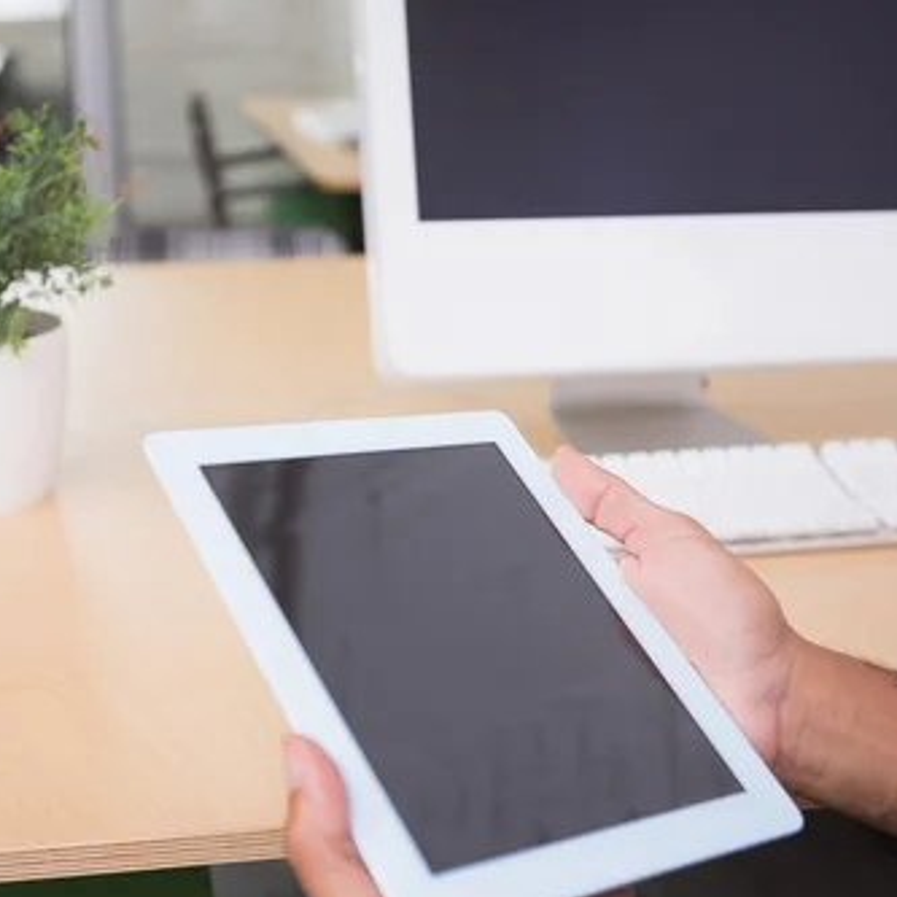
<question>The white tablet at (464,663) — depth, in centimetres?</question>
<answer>104.3 centimetres.</answer>
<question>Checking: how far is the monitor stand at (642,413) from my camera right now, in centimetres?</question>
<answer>152.9 centimetres.</answer>
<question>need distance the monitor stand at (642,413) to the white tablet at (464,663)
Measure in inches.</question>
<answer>20.5 inches.</answer>
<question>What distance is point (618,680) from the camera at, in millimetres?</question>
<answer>1048 millimetres.</answer>
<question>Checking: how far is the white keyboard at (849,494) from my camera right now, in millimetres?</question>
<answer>1345 millimetres.</answer>
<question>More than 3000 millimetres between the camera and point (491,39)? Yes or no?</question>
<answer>No.</answer>
